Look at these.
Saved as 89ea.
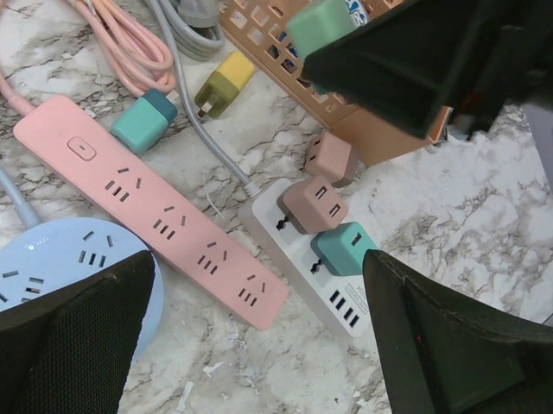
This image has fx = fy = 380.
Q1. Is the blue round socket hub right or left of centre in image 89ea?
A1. left

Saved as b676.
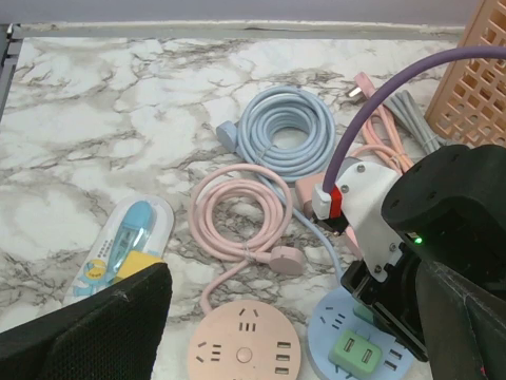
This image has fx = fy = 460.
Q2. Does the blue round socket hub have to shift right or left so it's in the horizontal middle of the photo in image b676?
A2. left

